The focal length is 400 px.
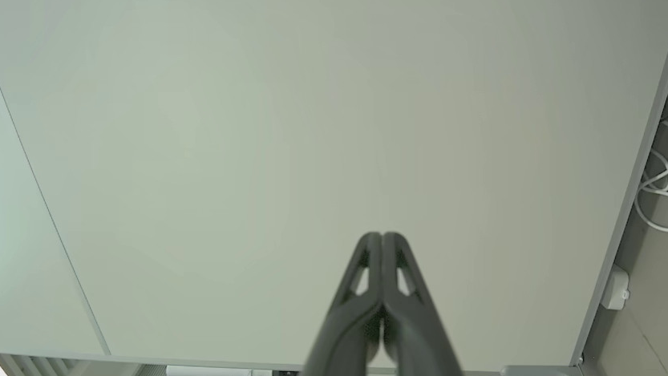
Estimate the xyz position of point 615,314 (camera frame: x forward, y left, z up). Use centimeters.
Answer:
(80.2, -65.0, -29.1)

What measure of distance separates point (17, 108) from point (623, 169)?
3.649ft

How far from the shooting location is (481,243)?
0.76m

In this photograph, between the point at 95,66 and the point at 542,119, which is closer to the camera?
the point at 542,119

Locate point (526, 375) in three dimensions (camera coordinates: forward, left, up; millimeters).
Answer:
(877, -473, -464)

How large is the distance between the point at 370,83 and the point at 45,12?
1.766 ft

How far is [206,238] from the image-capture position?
843 mm

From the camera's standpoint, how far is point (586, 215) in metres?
0.70

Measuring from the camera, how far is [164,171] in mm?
792

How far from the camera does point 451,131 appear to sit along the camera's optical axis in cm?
67.7

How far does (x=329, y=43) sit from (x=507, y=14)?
0.28 m

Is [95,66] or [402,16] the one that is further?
[95,66]

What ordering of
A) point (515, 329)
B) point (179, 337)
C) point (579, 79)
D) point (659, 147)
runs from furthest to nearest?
point (179, 337) > point (515, 329) > point (659, 147) > point (579, 79)

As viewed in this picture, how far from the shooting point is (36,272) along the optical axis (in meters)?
0.95

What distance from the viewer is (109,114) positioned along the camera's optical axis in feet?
2.49

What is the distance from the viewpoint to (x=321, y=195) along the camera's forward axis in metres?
0.77

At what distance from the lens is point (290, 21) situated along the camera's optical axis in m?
0.65

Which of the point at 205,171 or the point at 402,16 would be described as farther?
the point at 205,171

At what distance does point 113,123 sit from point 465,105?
2.057ft

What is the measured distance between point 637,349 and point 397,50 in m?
0.77

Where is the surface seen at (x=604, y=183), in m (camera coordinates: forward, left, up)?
(0.671, -0.503, 0.011)

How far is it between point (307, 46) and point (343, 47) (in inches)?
2.29

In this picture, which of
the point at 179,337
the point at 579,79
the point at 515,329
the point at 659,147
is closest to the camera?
the point at 579,79
